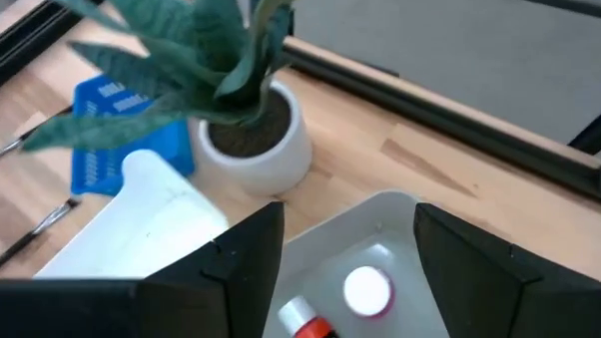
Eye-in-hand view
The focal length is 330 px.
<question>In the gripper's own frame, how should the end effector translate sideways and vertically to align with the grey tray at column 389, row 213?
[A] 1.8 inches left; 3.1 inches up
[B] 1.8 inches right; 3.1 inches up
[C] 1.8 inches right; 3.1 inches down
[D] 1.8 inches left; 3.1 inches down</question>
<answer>C</answer>
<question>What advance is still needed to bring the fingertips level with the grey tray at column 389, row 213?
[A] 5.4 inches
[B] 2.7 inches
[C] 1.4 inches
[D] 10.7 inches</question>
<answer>A</answer>
